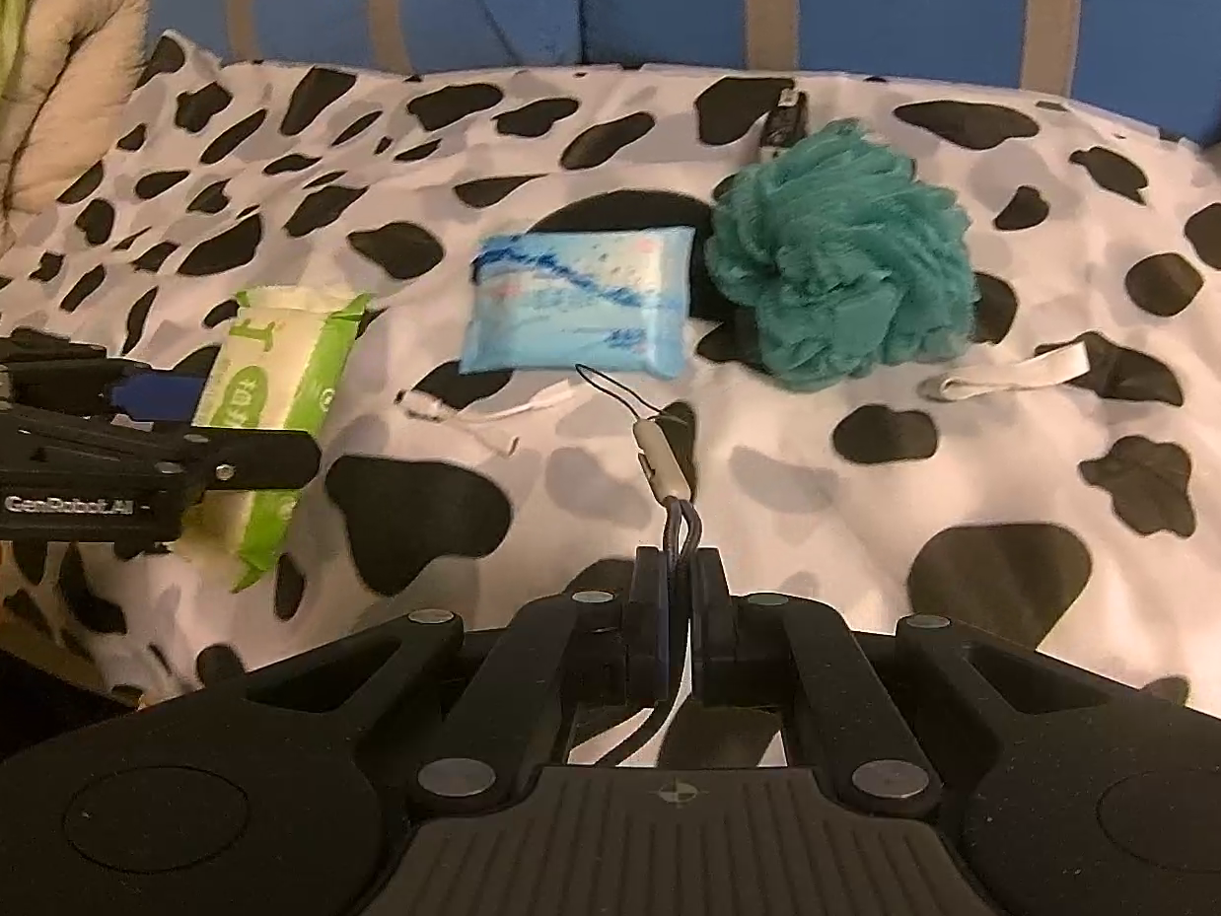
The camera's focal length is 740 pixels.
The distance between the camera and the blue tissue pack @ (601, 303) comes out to 38.3 cm.
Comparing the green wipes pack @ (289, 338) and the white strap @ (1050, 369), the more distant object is the white strap.
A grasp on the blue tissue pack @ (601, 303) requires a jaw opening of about 7.3 cm.
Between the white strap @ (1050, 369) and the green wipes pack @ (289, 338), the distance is 33.7 cm.
